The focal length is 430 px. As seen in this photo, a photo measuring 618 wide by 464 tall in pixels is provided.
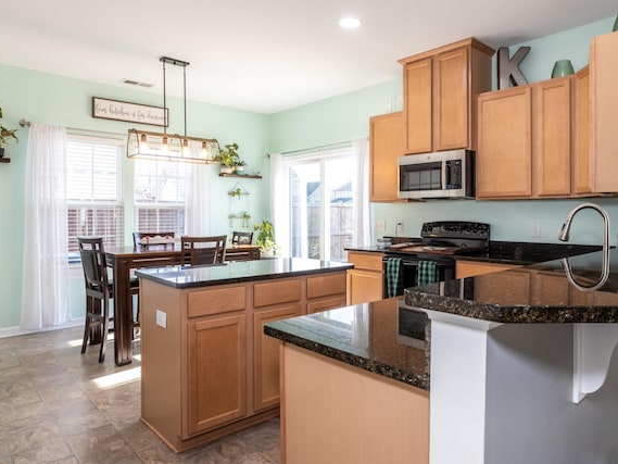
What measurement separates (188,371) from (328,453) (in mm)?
1282

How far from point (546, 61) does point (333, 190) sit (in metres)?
2.75

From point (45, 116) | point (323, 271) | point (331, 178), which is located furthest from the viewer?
point (331, 178)

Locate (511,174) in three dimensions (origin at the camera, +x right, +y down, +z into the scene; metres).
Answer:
(1.61, -0.46, 3.37)

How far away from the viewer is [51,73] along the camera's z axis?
15.2 feet

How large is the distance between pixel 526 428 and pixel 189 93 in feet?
17.3

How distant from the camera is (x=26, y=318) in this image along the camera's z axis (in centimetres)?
451

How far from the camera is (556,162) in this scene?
3.11 m

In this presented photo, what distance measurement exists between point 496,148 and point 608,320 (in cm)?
301

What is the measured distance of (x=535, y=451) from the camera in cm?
96

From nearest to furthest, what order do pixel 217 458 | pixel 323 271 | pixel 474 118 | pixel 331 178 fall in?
pixel 217 458 < pixel 323 271 < pixel 474 118 < pixel 331 178

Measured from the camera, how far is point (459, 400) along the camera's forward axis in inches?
32.6

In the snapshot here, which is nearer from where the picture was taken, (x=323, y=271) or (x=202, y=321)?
(x=202, y=321)

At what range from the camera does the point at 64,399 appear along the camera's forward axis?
9.65 feet

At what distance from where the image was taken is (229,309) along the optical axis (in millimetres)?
2403

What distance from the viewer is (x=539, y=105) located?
3.20 m

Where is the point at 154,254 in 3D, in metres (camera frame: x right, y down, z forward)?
(-1.29, 0.19, 3.65)

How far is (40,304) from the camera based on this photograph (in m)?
4.54

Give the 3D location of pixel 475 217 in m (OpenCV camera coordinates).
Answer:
(1.55, -0.13, 3.95)

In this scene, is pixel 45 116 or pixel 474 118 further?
pixel 45 116

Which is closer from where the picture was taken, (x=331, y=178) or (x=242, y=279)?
(x=242, y=279)

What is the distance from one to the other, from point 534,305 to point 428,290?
0.21m

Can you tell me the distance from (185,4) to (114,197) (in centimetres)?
279
